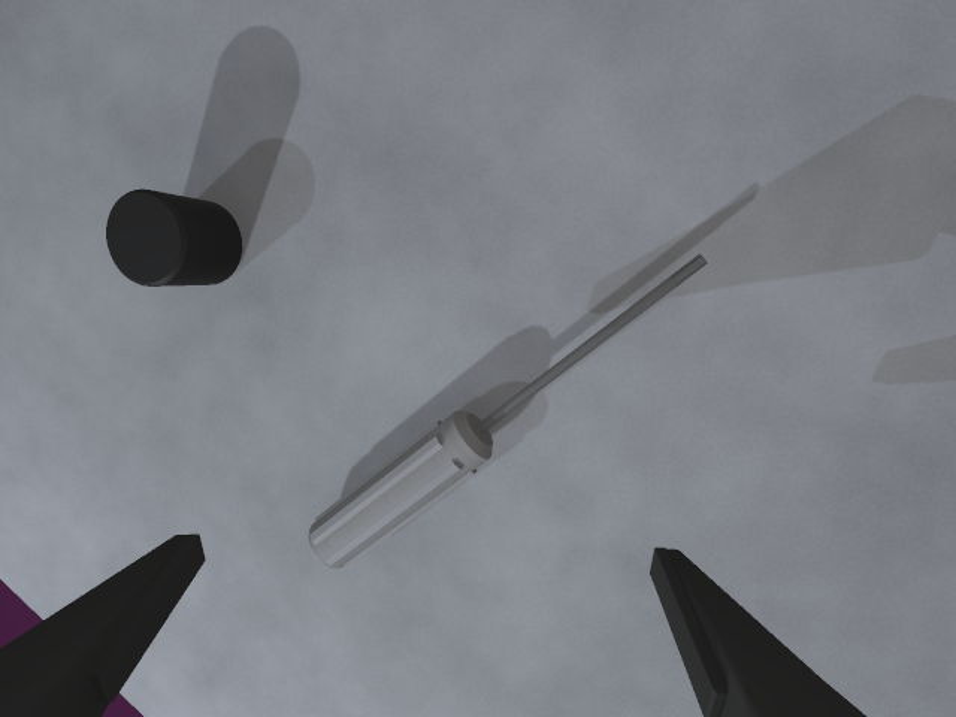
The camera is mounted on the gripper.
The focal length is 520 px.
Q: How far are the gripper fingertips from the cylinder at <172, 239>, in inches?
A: From the fingertips, the distance to the cylinder at <172, 239> comes to 4.8 in.
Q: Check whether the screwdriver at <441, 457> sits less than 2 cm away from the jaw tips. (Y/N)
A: N
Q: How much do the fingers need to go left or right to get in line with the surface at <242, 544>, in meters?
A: Laterally, the surface at <242, 544> lies away from the gripper tips by 0.083 m left.
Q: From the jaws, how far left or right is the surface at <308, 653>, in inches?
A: Compared with the fingertips, the surface at <308, 653> sits off to the side by 2.3 in left.
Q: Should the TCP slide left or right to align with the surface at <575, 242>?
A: In the photo, the surface at <575, 242> is found to the right of the gripper.
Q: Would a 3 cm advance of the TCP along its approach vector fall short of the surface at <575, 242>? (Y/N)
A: Y
